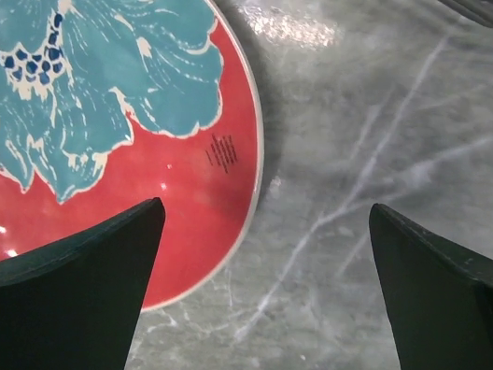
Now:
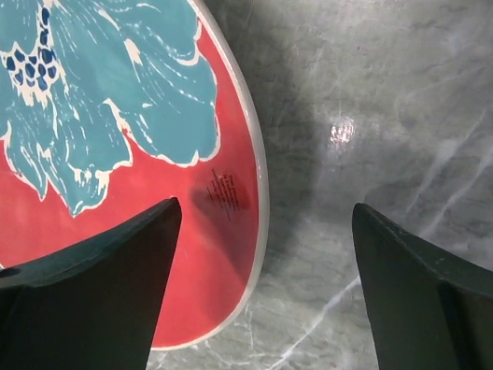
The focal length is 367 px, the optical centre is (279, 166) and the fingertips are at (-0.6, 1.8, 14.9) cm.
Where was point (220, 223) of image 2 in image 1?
[218, 180]
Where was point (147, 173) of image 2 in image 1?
[148, 148]
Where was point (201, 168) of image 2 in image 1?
[201, 136]
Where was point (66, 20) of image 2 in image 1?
[80, 23]
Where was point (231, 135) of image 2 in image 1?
[232, 102]
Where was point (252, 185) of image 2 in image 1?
[251, 141]
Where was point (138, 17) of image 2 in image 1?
[155, 20]
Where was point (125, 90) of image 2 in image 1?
[132, 79]
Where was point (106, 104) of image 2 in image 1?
[112, 92]
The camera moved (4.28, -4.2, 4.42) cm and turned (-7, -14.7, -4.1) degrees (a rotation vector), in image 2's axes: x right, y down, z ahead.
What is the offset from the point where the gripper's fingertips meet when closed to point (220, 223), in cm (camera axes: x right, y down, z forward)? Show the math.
In image 1: (218, 180)
Lens distortion: small
Corrected for the turn = (218, 180) rotated by (7, 14.7, 4.1) degrees = (314, 134)
Shift in x = 314 - 220 = 94 px
Pixels from centre = 314 - 279 = 35 px
Depth = (focal length * move right - pixels from centre * move ahead) / shift = (367 * 4.28 - 35 * 4.42) / 94 = (1570.76 - 154.7) / 94 = 1416.06 / 94 = 15.1 cm
Right of the camera = (x - centre x) * depth / focal length = (220 - 279) * 15.1 / 367 = -2.4 cm
Down from the camera = (y - centre y) * depth / focal length = (223 - 166) * 15.1 / 367 = 2.3 cm
From the fingertips = (right, down, depth) - fingertips = (-2.4, 2.3, 15.1) - (-0.6, 1.8, 14.9) = (-1.8, 0.5, 0.2) cm
If I closed now, would that point be between the fingertips? yes
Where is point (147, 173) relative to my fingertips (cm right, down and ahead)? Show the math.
In image 1: (148, 148)
Lens distortion: small
Corrected for the turn = (148, 148) rotated by (7, 14.7, 4.1) degrees = (249, 99)
Shift in x = 249 - 147 = 102 px
Pixels from centre = 249 - 279 = -30 px
Depth = (focal length * move right - pixels from centre * move ahead) / shift = (367 * 4.28 - (-30) * 4.42) / 102 = (1570.76 - (-132.6)) / 102 = 1703.36 / 102 = 16.7 cm
Right of the camera = (x - centre x) * depth / focal length = (147 - 279) * 16.7 / 367 = -6.0 cm
Down from the camera = (y - centre y) * depth / focal length = (173 - 166) * 16.7 / 367 = 0.3 cm
From the fingertips = (right, down, depth) - fingertips = (-6.0, 0.3, 16.7) - (-0.6, 1.8, 14.9) = (-5.4, -1.5, 1.8) cm
If I closed now, would that point be between the fingertips? no
